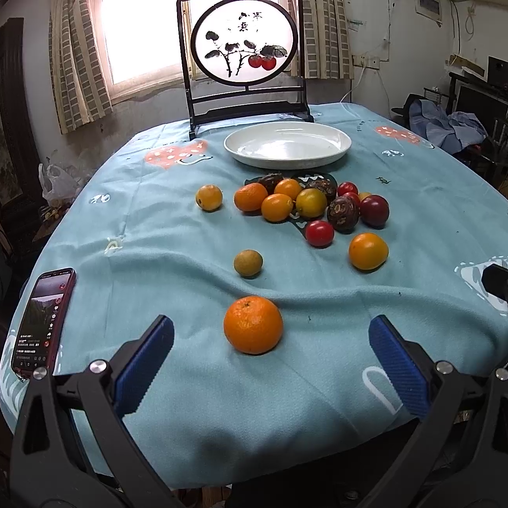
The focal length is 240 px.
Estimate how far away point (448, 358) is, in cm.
14.2
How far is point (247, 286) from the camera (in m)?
0.212
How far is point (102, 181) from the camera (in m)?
0.425
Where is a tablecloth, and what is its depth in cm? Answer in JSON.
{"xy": [176, 242], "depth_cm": 28.4}
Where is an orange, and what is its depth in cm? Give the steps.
Position in the image: (253, 324)
Edge pixels: (223, 325), (283, 325)
Apparent size = 283 - 223 = 60 px
Physical size ~ 4.4 cm
Distance from the camera = focal length * physical size / apparent size = 240 * 4.4 / 60 = 17.6 cm
